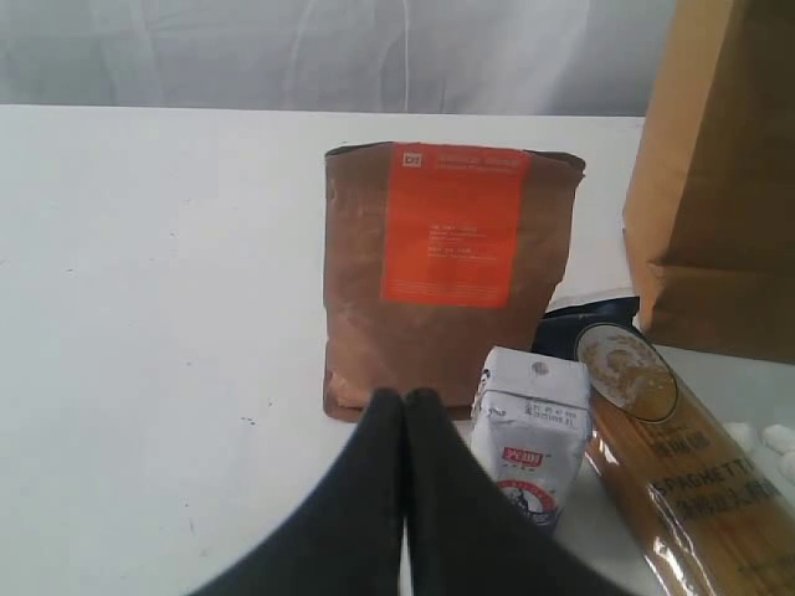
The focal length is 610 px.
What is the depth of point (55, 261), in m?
0.48
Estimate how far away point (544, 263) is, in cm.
31.0
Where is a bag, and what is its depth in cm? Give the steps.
Position in the image: (449, 235)
Endpoints: (324, 280), (555, 285)
Apparent size = sqrt((555 - 324)**2 + (285 - 280)**2) = 231 px
Real size ~ 11.9 cm
Distance = focal length * real size / apparent size = 610 * 11.9 / 231 = 31.4 cm
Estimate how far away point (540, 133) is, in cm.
70.4
